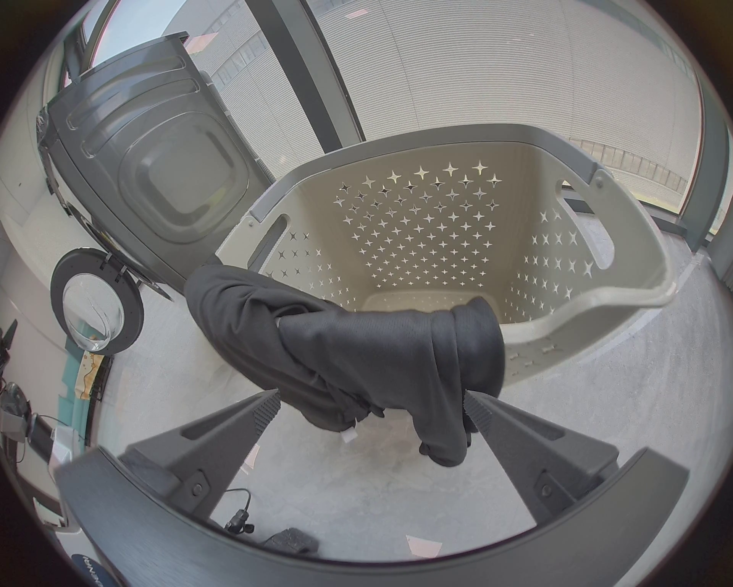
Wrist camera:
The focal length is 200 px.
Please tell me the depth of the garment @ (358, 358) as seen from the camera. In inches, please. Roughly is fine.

Estimated at 5 in.

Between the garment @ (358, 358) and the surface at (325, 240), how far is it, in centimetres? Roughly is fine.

Around 29 cm, point to point.

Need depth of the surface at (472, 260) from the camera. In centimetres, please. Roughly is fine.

Somewhere near 36 cm.

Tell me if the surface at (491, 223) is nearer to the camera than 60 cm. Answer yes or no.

Yes

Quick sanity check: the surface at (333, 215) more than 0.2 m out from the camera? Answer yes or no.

Yes

